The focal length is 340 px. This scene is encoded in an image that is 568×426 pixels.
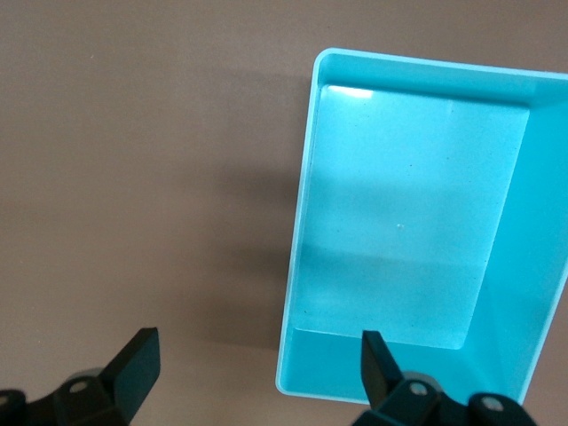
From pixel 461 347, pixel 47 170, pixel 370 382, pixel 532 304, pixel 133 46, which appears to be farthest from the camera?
pixel 461 347

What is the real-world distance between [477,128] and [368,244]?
17.1 cm

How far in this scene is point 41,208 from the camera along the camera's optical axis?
0.41 meters

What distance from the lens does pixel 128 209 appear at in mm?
405

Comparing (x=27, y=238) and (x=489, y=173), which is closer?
(x=489, y=173)

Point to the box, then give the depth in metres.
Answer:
(399, 240), 0.399 metres

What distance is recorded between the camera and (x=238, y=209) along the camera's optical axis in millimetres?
399

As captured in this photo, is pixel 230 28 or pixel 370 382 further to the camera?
pixel 230 28

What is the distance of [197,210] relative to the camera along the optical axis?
15.81 inches

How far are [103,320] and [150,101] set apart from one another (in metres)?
0.29

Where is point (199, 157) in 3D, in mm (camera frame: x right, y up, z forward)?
(-98, 64, 386)

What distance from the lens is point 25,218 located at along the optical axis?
415 mm

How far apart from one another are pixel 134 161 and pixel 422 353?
41.1 centimetres

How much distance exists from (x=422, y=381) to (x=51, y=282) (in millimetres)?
476

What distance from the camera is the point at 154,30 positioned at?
35.5 cm

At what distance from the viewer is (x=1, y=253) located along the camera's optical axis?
428mm

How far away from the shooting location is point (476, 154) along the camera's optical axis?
370 mm

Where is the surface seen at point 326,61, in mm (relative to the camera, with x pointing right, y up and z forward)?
(33, 127, 284)
